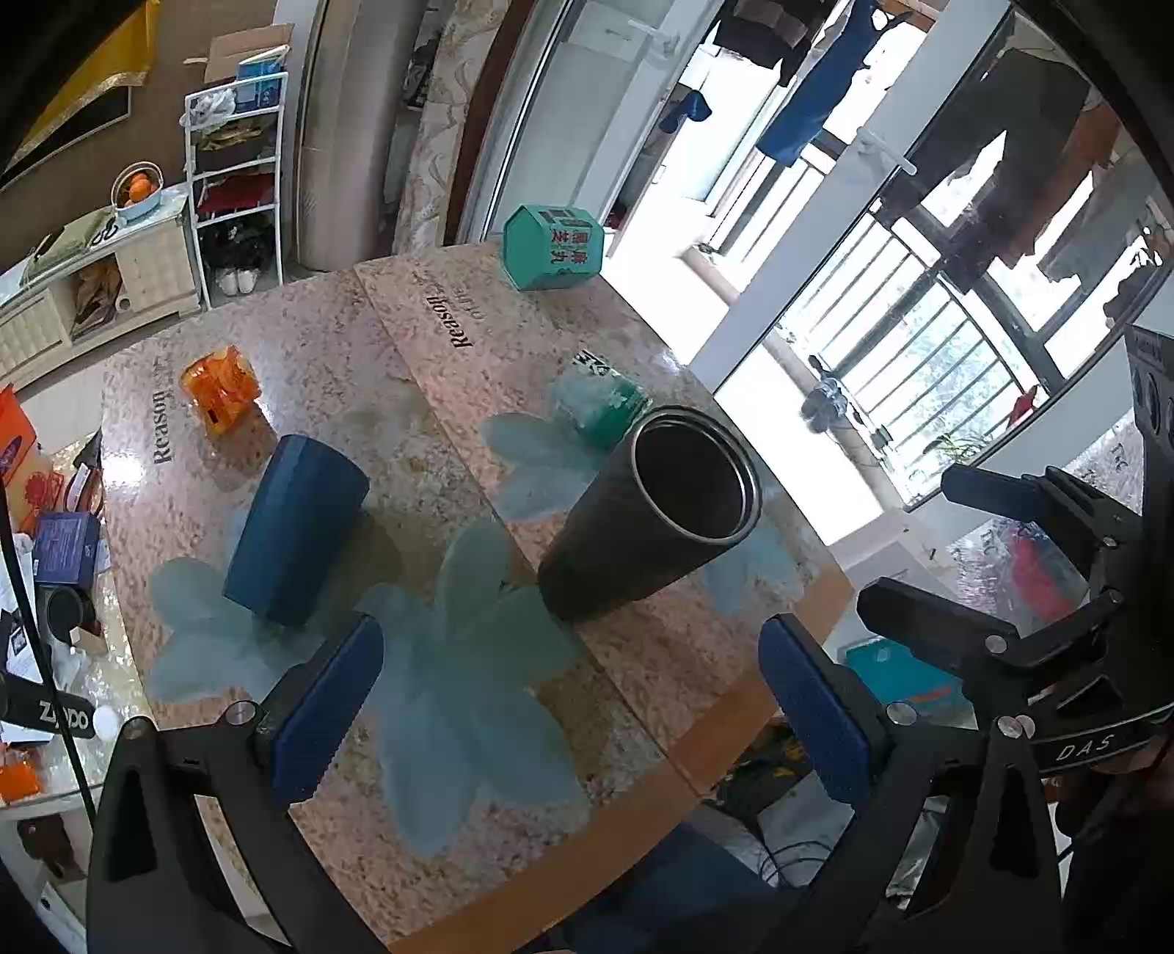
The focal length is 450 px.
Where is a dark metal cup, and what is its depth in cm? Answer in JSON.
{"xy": [674, 494], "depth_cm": 26.3}
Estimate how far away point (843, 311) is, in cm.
197.4
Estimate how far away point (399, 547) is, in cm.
31.4
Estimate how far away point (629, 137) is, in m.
0.808
